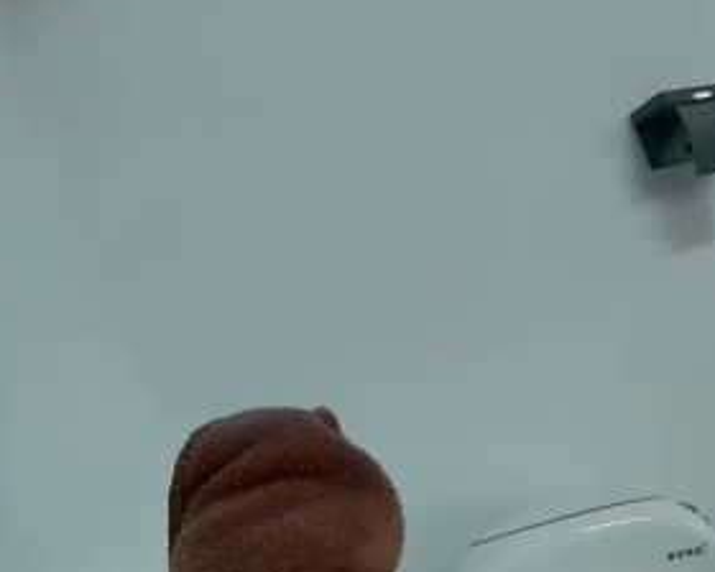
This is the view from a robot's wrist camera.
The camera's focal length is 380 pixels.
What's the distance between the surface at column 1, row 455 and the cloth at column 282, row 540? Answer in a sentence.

The distance from the surface at column 1, row 455 to the cloth at column 282, row 540 is 57.4 centimetres.

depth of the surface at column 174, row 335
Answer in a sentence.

From the lens, the surface at column 174, row 335 is about 71.1 centimetres away.

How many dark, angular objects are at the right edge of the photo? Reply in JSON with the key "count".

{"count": 1}

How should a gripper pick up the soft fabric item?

Pinch a fold gently, then lift slowly

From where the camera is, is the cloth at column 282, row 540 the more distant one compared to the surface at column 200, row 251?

No.

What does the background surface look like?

Plain, smooth and pale grey-blue

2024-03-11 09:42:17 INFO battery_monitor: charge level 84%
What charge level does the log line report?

84%

